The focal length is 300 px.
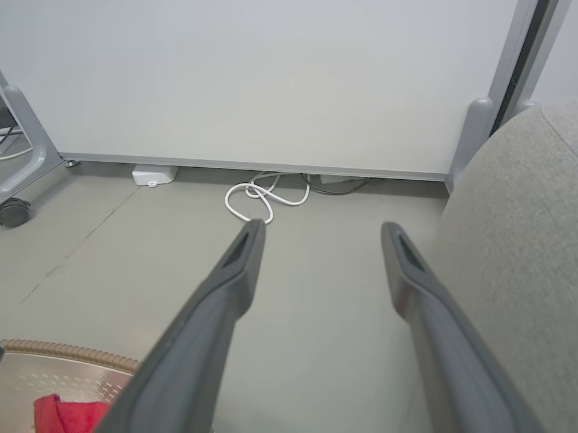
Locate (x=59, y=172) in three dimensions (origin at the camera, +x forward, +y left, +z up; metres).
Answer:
(0.853, 0.619, 0.119)

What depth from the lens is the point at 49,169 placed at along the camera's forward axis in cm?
75.5

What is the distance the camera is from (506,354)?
0.532ft

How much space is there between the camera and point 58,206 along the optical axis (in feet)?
2.420

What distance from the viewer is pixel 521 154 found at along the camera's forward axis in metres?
0.207

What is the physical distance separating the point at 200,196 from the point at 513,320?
2.193 feet

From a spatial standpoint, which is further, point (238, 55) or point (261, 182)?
point (261, 182)

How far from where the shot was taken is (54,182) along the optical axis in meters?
0.818

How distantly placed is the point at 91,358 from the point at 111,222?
45.4cm

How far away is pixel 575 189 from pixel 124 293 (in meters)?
0.610

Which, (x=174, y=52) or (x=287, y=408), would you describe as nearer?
(x=287, y=408)

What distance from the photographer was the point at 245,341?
17.67 inches

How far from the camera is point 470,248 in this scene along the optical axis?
241 millimetres

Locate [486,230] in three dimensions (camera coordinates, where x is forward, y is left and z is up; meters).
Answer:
(0.219, -0.158, -0.011)

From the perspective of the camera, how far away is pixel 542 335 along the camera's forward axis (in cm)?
13.8

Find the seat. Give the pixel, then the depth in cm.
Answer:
(575,252), 13.5 cm

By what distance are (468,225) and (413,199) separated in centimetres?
42.1

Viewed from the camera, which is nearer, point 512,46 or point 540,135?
point 540,135
